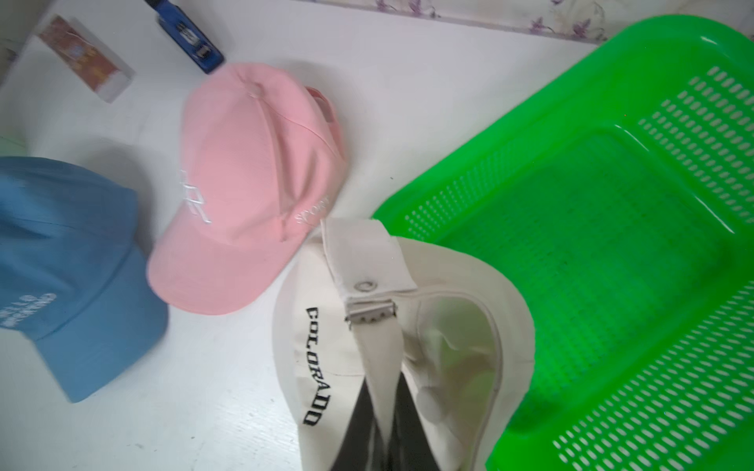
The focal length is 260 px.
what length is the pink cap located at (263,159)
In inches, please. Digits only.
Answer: 9.9
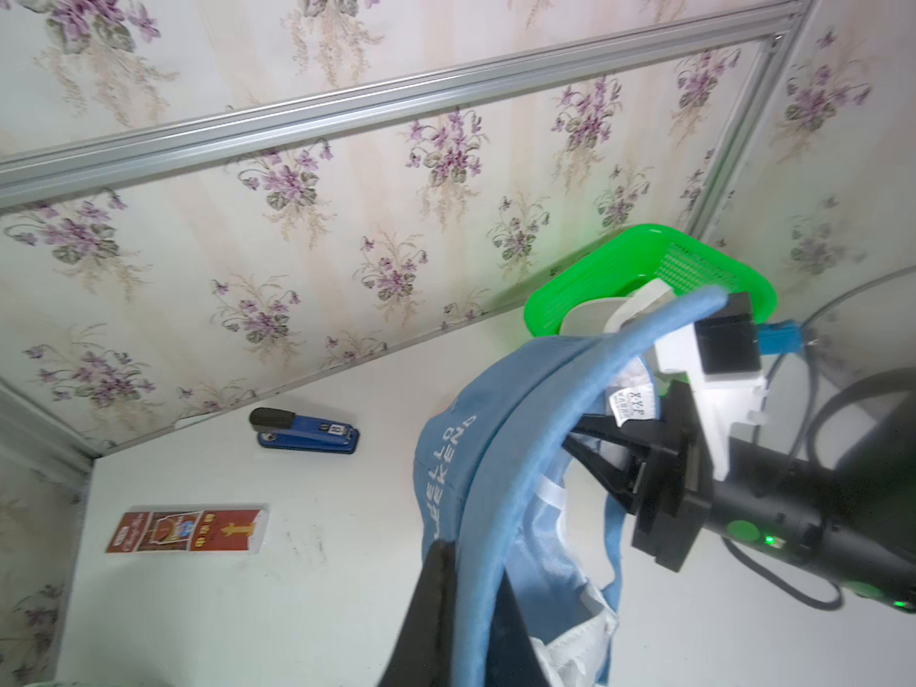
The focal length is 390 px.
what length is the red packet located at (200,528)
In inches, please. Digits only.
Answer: 7.8
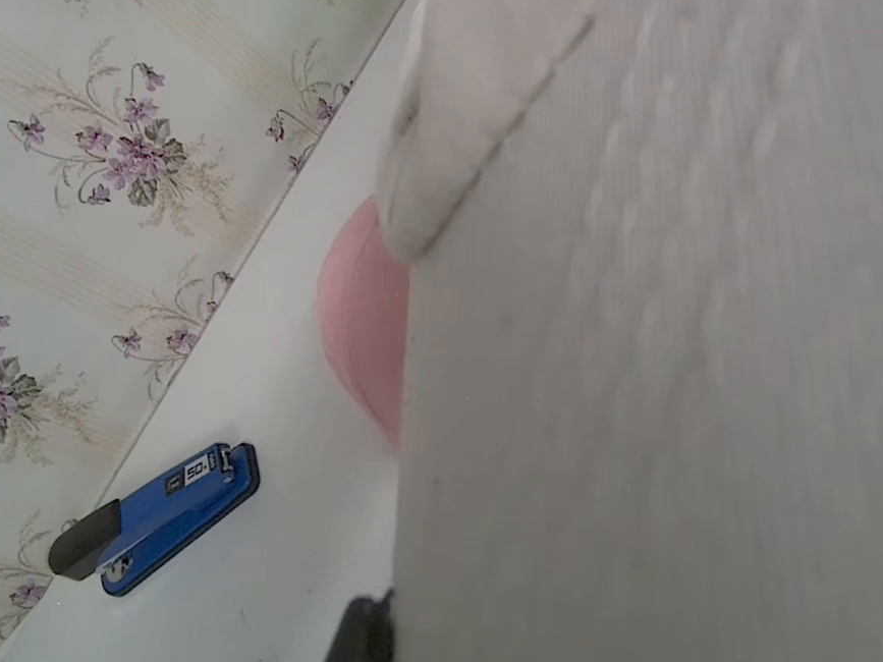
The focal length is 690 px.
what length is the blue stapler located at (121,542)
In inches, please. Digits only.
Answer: 6.0
